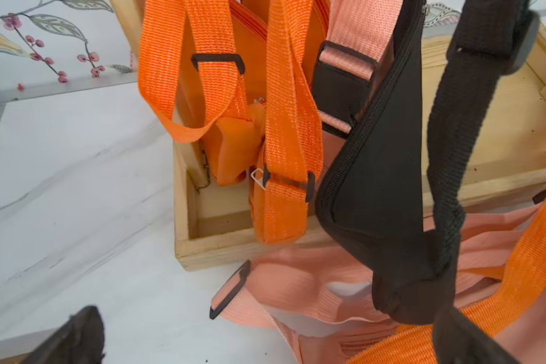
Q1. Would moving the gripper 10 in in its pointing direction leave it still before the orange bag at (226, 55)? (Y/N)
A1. N

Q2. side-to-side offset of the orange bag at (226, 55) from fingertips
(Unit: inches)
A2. left 1.0 in

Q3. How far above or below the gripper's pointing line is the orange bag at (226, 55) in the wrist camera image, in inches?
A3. up 1.6 in

